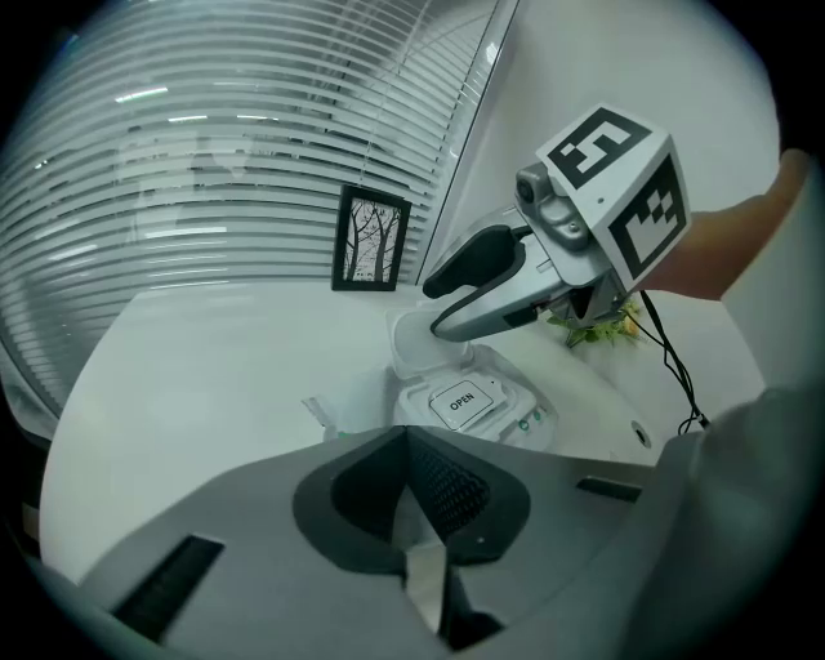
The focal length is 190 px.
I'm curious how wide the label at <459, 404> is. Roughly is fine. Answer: 3 cm
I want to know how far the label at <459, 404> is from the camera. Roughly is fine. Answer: 14 cm
